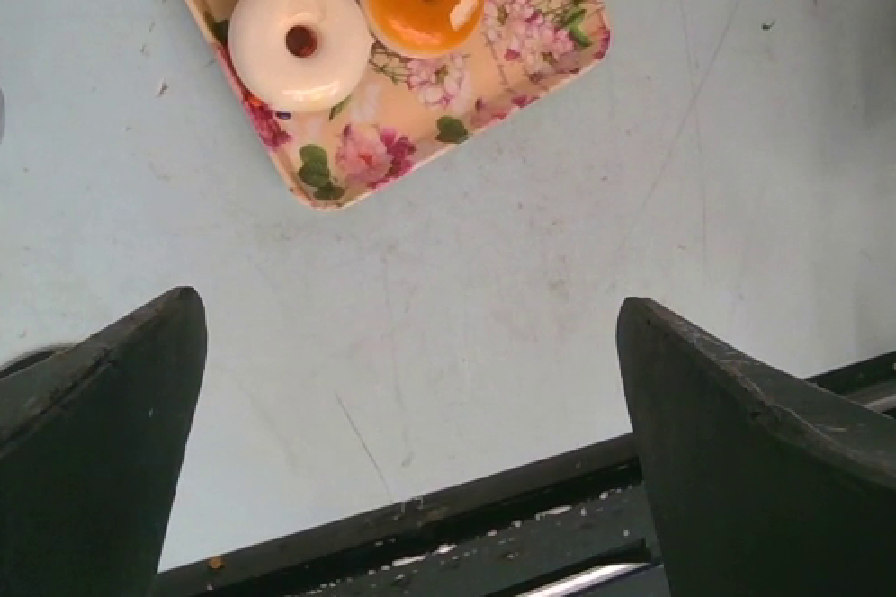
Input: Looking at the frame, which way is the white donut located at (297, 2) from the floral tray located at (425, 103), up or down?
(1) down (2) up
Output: (2)
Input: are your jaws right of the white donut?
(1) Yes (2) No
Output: (1)
